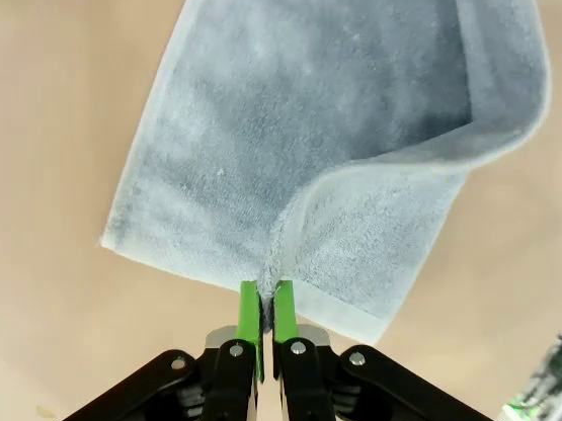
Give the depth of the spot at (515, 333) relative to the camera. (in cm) Its depth is about 29.8 centimetres.
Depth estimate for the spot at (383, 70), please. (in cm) Somewhere near 20.0 centimetres.
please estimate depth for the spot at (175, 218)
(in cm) That's 21.0 centimetres.
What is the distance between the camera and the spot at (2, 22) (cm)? 15.4 centimetres or so.
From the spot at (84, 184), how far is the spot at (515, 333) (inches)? The distance is about 15.3 inches.
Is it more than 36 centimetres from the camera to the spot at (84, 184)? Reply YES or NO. NO
